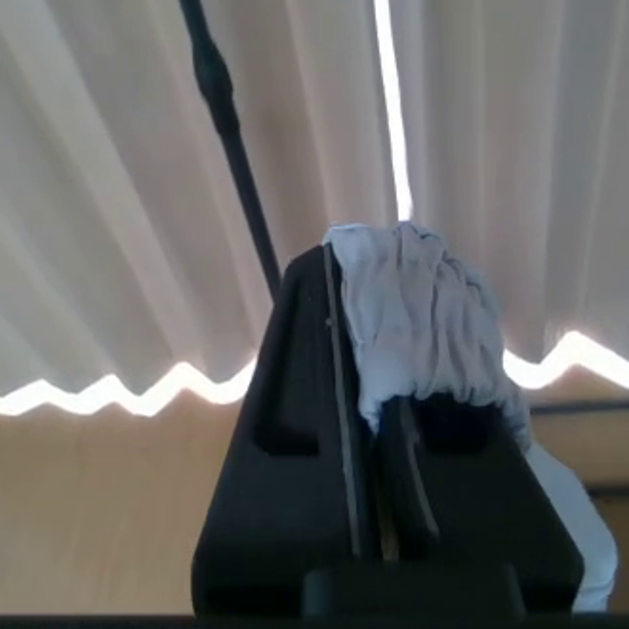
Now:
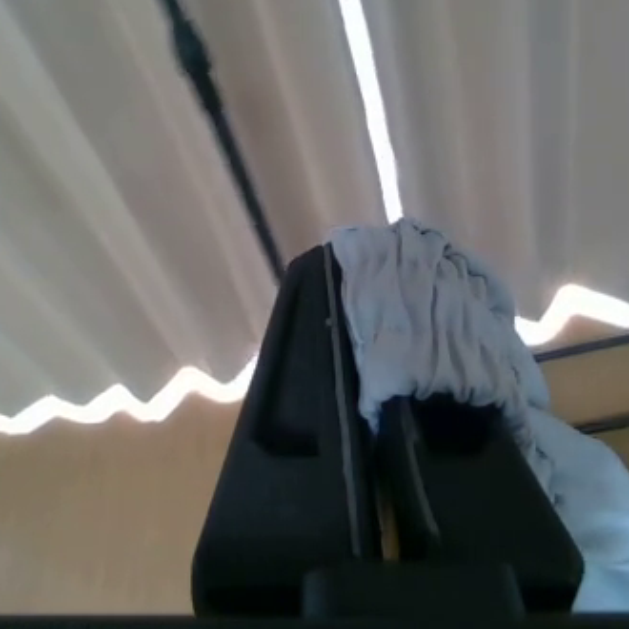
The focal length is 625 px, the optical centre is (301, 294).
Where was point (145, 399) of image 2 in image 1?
[138, 392]
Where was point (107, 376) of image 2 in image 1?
[101, 365]
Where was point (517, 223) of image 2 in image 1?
[529, 274]
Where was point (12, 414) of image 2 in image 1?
[2, 393]
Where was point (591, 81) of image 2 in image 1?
[623, 144]
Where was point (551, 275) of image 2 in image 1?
[557, 321]
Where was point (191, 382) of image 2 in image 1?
[185, 379]
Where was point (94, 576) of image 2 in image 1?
[60, 560]
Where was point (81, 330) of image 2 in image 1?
[80, 316]
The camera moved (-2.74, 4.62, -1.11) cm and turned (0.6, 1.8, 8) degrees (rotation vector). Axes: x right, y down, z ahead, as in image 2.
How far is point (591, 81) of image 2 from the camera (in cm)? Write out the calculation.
Same point in image 1: (623, 144)
Lens distortion: small
Without the rotation = (623, 144) rotated by (-0.6, -1.8, -8) degrees = (575, 112)
Shift in y = 112 - 81 = 31 px
Pixels from centre = 112 - 294 = -182 px
Depth = (focal length × move down - pixels from centre × move ahead) / shift = (625 × 4.62 - (-182) × (-1.11)) / 31 = (2887.5 - 202.02) / 31 = 2685.48 / 31 = 86.6 cm
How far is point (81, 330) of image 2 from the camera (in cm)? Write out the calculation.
Same point in image 1: (80, 316)
Lens distortion: small
Without the rotation = (80, 316) rotated by (-0.6, -1.8, -8) degrees = (63, 355)
Shift in y = 355 - 330 = 25 px
Pixels from centre = 355 - 294 = 61 px
Depth = (focal length × move down - pixels from centre × move ahead) / shift = (625 × 4.62 - 61 × (-1.11)) / 25 = (2887.5 - (-67.71)) / 25 = 2955.21 / 25 = 118.2 cm
